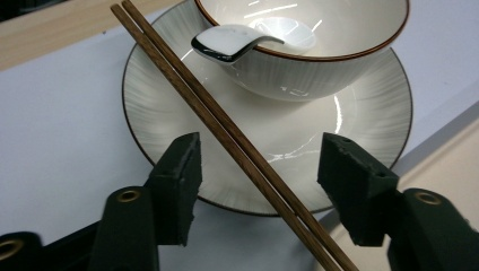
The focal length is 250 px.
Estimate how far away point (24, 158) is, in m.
0.159
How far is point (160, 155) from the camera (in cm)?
13.8
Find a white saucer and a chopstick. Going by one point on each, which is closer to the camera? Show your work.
White saucer: at (366, 113), depth ≈ 16.6 cm
Chopstick: at (267, 180), depth ≈ 12.1 cm
Compare the depths: 12.1 < 16.6
Closer to the camera: chopstick
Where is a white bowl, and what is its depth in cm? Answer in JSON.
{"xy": [356, 26], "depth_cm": 15.3}
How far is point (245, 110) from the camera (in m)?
0.172
